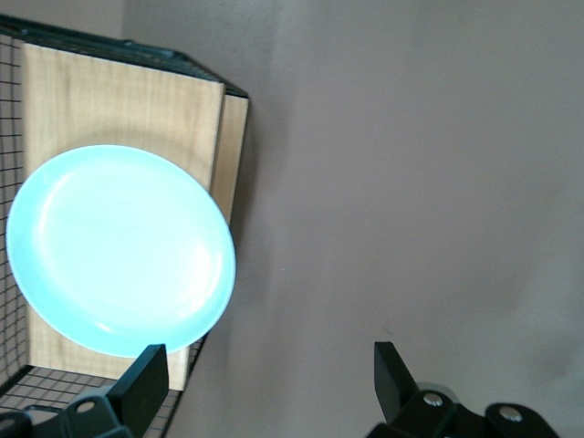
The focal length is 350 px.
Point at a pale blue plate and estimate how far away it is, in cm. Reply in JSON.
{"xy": [120, 244], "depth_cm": 29.8}
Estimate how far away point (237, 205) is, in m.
0.455
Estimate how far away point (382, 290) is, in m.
0.486
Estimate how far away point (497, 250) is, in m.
0.469
